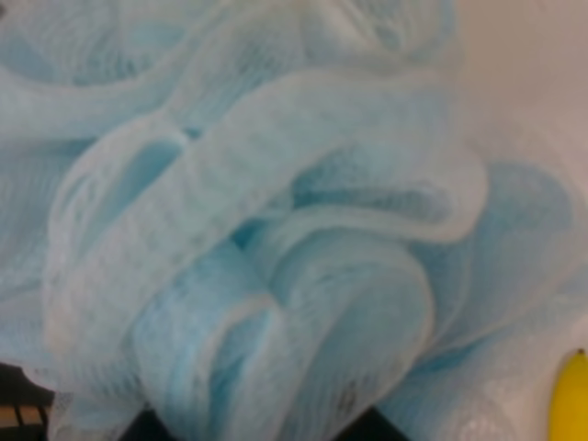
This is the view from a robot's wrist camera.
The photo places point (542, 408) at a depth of 341 millimeters.
